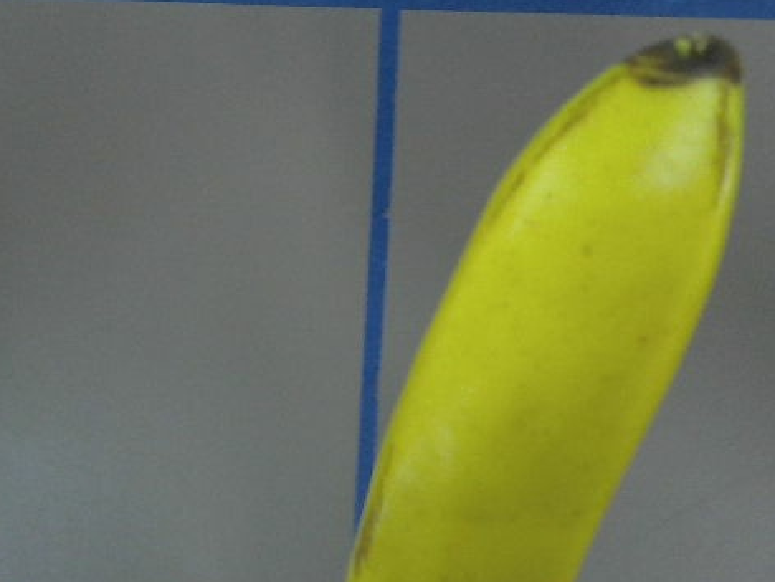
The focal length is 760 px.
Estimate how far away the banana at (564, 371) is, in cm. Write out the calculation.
Real span: about 3.4 cm
Opposite edges: (435, 319), (655, 409)
Span in pixels = sqrt((655 - 435)^2 + (409 - 319)^2) = 238 px
Depth = focal length * real span / span in pixels = 760 * 3.4 / 238 = 10.9 cm
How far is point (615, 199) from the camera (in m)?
0.10
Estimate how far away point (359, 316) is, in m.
0.40
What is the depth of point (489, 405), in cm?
10.7
